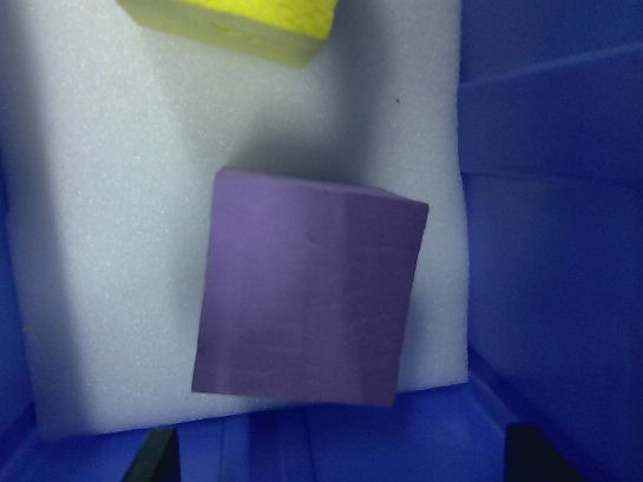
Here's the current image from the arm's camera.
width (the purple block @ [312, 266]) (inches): 2
